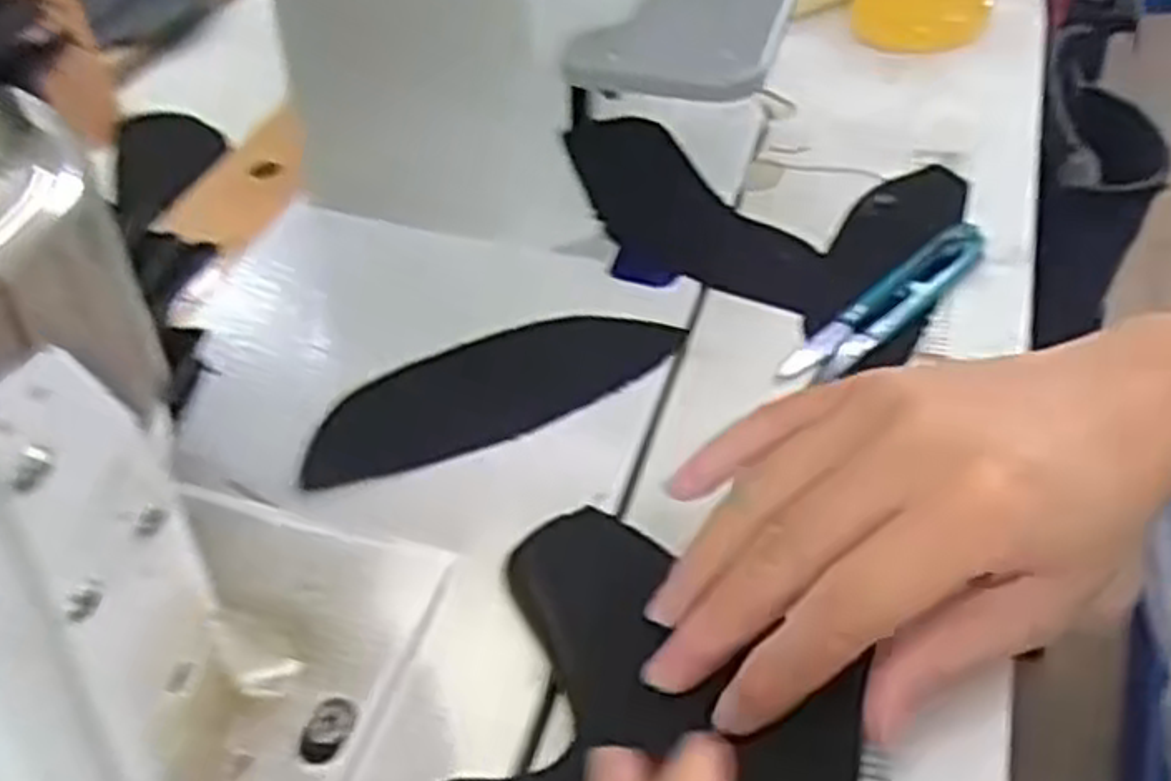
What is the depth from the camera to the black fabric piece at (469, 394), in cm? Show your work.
Edges: (304, 454), (684, 336)
Physical size across the view ≈ 13.8 cm
Size in the image = √((684 - 304)² + (454 - 336)²) = 398 px
Focal length ≈ 1160 px
Depth = focal length × physical size / size in the image = 1160 × 13.8 / 398 = 40.2 cm
